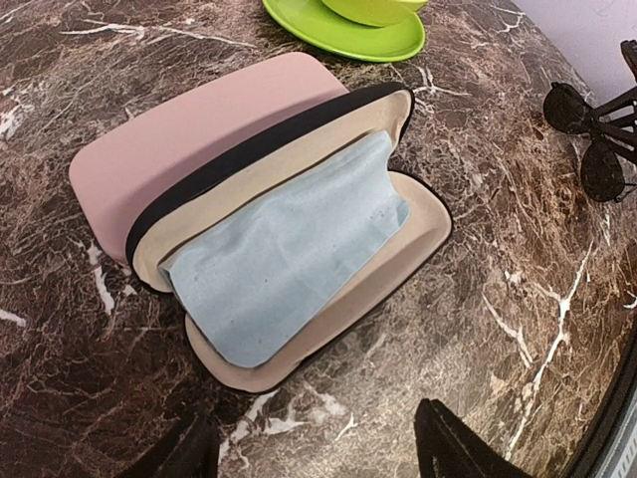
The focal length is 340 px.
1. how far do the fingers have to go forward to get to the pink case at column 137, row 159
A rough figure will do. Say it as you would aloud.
four inches
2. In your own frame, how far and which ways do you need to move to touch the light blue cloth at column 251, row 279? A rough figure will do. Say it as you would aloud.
one inch left; zero inches up; three inches forward
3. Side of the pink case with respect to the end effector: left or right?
left
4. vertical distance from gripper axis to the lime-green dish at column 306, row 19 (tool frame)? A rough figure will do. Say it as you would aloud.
six inches up
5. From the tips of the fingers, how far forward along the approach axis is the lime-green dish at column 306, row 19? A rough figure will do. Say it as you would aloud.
nine inches
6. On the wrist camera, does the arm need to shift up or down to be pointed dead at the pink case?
up
